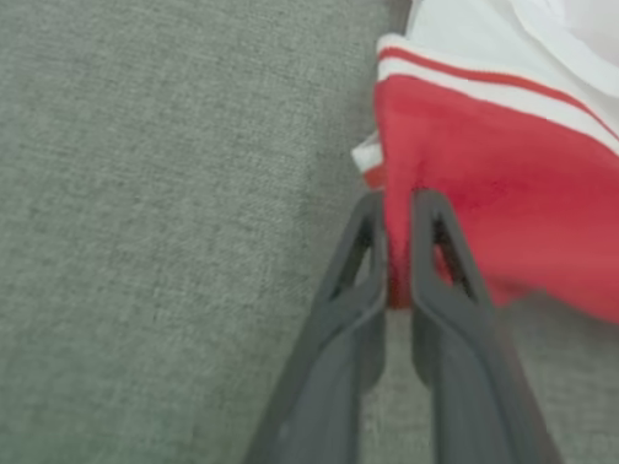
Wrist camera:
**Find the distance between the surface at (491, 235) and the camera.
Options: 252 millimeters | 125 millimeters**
125 millimeters

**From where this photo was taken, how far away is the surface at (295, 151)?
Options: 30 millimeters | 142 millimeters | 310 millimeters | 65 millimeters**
142 millimeters

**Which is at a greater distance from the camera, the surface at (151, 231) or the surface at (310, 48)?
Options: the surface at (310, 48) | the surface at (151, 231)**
the surface at (310, 48)

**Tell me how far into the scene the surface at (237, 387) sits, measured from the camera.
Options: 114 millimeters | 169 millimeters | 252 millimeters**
114 millimeters

